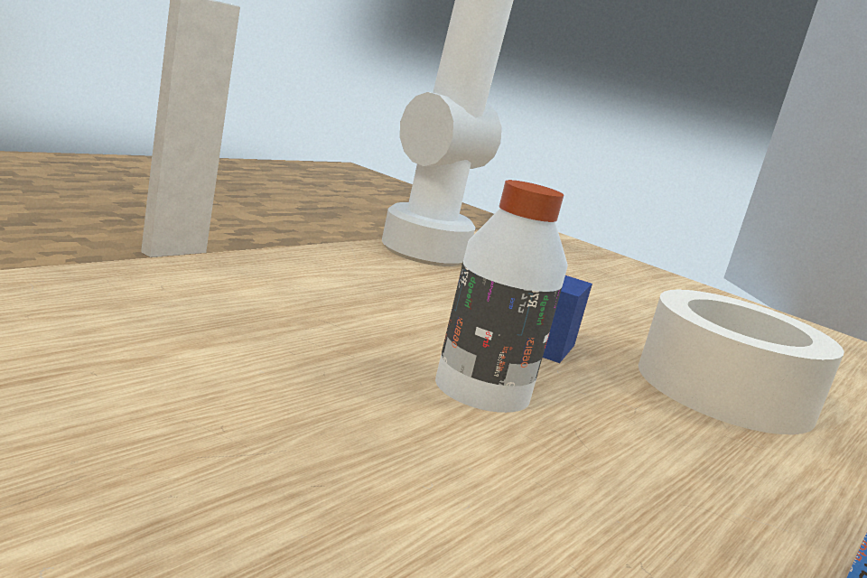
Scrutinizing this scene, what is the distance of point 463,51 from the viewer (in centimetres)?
60.6

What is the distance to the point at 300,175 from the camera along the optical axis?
560.3 centimetres

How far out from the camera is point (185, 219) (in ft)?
10.889

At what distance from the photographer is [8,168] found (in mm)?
4090

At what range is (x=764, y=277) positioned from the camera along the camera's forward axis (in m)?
4.979

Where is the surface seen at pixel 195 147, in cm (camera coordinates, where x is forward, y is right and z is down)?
(323.3, -96.8, -57.5)

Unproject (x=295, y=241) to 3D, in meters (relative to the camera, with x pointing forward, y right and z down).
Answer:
(3.958, -0.686, -0.236)

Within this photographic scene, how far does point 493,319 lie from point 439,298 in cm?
17.7

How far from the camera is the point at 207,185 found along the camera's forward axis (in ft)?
10.972

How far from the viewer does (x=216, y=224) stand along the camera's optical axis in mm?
3940

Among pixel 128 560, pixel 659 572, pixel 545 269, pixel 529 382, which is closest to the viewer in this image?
pixel 128 560

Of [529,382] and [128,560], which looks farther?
[529,382]

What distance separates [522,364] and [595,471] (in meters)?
0.064

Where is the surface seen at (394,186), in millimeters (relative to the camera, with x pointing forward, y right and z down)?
(6000, -296, -773)

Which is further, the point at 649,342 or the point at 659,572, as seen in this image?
the point at 649,342

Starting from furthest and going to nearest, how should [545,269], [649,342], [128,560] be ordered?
[649,342] → [545,269] → [128,560]

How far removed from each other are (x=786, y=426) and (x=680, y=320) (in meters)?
0.084

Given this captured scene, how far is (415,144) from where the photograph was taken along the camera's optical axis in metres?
0.631

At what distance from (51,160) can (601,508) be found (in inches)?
186.80

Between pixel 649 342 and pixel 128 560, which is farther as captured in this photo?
pixel 649 342

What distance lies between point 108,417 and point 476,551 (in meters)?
0.155

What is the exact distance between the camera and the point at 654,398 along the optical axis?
0.469 m

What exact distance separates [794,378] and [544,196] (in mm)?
189
